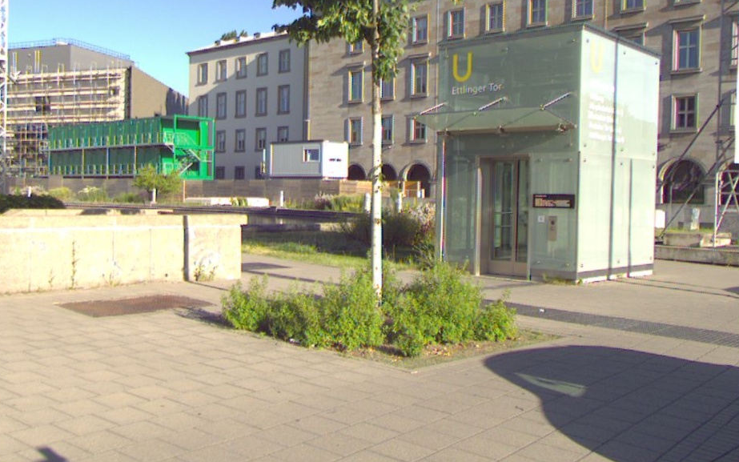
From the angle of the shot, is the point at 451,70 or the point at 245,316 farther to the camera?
the point at 451,70

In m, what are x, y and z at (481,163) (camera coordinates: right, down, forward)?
(2.00, -1.21, 15.20)

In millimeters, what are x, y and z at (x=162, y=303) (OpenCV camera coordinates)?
(-2382, 806, 8977)

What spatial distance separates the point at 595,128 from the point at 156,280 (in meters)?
7.92

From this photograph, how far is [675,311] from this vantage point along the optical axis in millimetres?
10701

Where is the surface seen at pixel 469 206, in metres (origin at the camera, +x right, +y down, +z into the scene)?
(1.81, -0.45, 15.35)

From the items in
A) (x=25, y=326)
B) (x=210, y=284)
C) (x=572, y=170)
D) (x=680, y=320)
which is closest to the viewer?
(x=25, y=326)

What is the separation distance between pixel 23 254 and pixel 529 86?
918 cm

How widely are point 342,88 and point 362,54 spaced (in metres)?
3.65

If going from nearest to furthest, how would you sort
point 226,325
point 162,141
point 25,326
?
1. point 25,326
2. point 226,325
3. point 162,141

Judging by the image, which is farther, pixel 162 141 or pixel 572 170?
pixel 162 141

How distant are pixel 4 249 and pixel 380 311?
4534 millimetres

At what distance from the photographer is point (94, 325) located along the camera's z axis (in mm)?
7347

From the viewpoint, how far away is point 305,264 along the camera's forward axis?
567 inches

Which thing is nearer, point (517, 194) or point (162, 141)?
point (517, 194)

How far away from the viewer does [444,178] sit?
612 inches

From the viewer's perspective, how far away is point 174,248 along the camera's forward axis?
36.2 ft

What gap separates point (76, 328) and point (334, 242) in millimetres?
11860

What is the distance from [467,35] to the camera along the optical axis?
1508 cm

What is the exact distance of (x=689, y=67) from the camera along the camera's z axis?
56948mm

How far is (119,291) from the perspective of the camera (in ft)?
31.3

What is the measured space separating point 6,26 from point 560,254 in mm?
11686

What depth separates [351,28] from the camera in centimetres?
781
